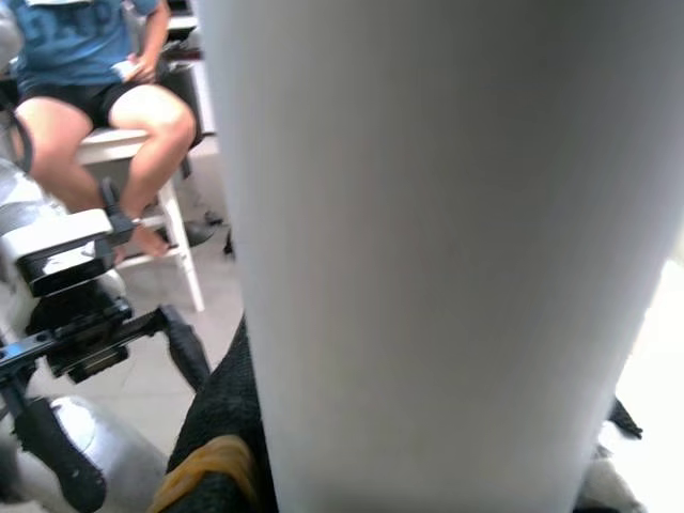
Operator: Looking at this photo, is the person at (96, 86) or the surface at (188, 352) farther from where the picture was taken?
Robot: person at (96, 86)
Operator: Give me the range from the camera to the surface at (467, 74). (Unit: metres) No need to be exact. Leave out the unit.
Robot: 0.04
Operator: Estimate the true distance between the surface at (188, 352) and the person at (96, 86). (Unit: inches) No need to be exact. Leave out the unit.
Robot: 46
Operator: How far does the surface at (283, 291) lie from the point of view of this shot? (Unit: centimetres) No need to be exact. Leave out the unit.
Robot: 6
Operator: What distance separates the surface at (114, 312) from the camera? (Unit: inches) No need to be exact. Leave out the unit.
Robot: 10
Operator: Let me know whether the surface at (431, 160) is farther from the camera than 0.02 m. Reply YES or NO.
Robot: YES
